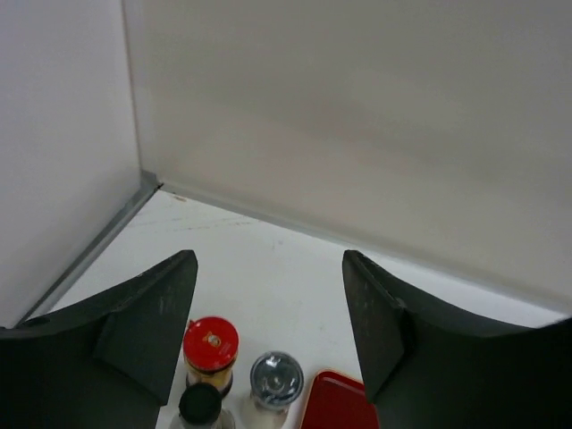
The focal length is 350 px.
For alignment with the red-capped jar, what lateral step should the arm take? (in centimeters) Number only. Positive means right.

-7.6

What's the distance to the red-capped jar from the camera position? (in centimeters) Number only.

41.4

